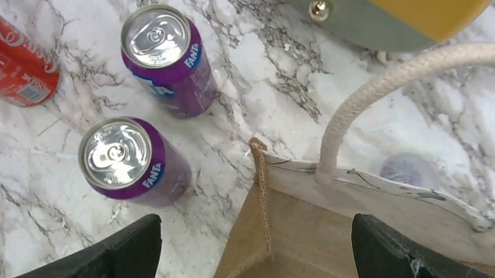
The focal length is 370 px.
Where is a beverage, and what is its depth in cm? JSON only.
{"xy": [164, 56], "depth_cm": 28.1}
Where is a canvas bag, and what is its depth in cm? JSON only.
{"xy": [287, 264], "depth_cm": 36.7}
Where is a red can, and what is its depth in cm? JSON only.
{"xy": [13, 68], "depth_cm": 32.3}
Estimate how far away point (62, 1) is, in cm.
40.8
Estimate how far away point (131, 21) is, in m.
0.285
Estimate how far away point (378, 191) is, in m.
0.255
